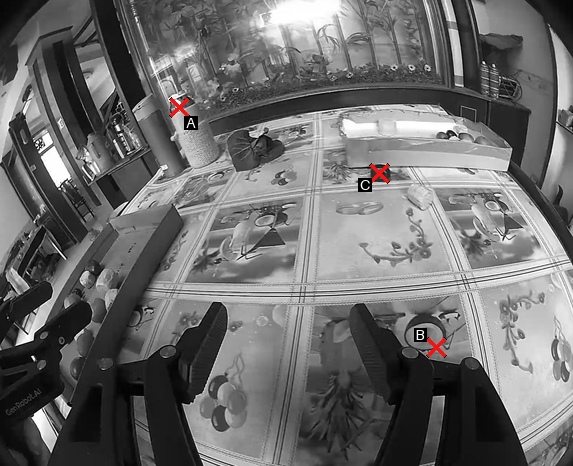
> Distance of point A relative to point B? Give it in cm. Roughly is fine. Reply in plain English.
Estimated: 56 centimetres.
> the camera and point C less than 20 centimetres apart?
no
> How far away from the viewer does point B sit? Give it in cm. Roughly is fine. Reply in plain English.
12 centimetres, roughly.
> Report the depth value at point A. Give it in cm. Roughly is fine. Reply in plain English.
Depth: 40 centimetres.
